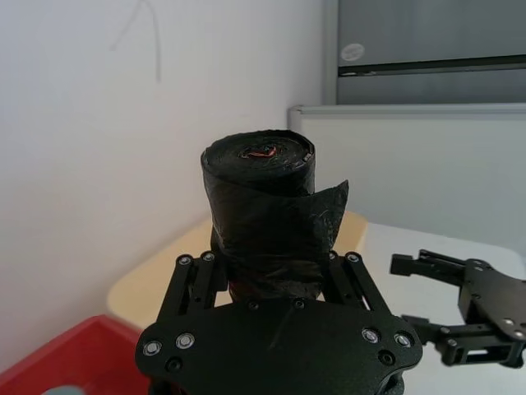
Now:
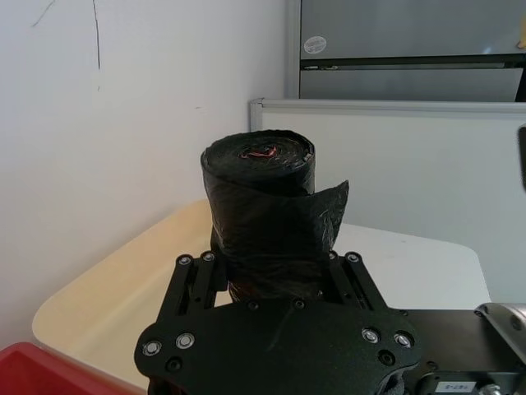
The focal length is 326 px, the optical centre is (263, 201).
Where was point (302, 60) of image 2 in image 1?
[339, 67]
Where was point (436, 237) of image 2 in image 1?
[477, 241]
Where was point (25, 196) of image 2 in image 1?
[100, 193]
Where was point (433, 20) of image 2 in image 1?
[474, 21]
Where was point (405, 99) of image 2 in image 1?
[445, 102]
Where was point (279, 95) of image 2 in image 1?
[318, 101]
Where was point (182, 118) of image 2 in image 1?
[227, 126]
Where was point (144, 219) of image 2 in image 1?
[193, 217]
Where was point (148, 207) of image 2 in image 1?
[196, 207]
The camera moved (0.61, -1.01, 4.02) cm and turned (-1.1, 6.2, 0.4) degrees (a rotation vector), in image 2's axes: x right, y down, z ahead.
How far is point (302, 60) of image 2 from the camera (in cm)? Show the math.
In image 1: (339, 67)
Lens distortion: small
With the camera's turn undone = (339, 67) rotated by (1.1, -6.2, -0.4) degrees = (302, 62)
Parallax in y = 62 - 60 = 2 px, too small to triangulate
Estimated depth ~ 109.4 cm
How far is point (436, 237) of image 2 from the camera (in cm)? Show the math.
In image 1: (477, 241)
Lens distortion: small
With the camera's turn undone = (477, 241) rotated by (1.1, -6.2, -0.4) degrees = (430, 231)
Parallax in x = 430 - 436 = -6 px, too small to triangulate
Estimated depth ~ 83.1 cm
